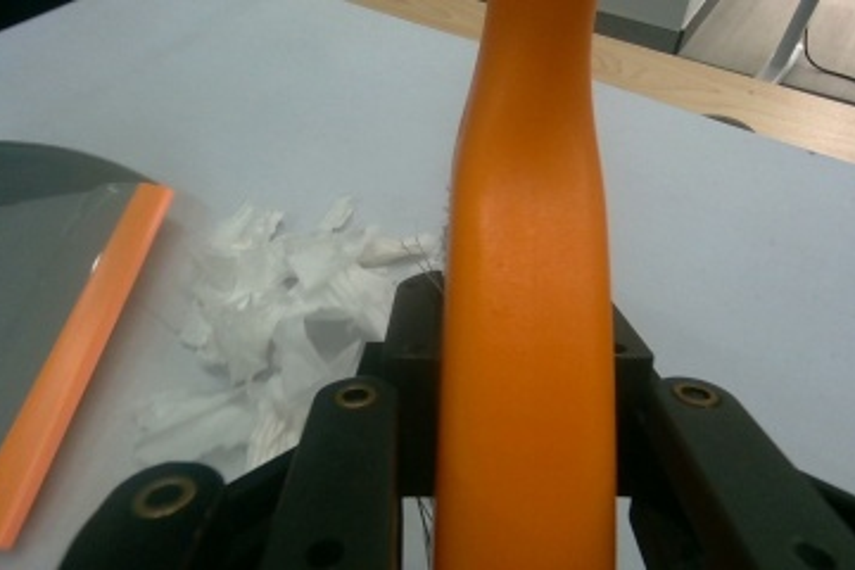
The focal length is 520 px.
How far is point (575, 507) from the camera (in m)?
0.06
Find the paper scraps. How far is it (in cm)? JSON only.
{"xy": [283, 321], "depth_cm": 20.0}
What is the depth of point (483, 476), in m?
0.07
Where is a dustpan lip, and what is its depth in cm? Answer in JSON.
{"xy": [72, 357], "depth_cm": 21.2}
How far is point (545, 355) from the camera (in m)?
0.07
